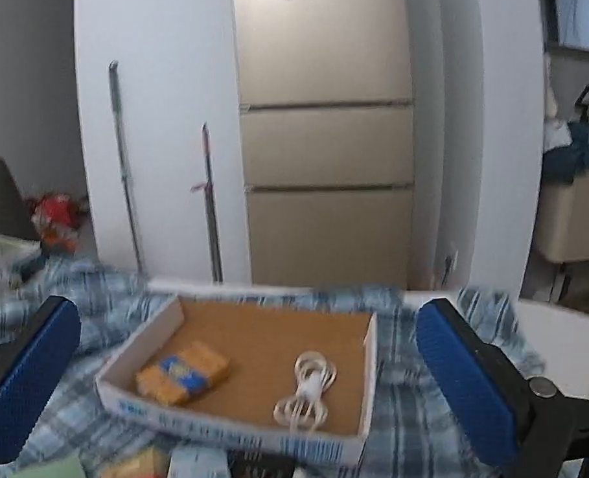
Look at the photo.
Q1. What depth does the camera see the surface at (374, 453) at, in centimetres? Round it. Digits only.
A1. 30

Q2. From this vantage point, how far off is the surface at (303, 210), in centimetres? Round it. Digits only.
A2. 123

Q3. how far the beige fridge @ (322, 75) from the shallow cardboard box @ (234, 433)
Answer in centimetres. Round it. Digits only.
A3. 101

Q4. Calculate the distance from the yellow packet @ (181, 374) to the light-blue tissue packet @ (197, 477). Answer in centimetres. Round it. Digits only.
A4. 15

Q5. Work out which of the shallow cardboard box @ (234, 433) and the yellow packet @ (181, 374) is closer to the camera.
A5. shallow cardboard box

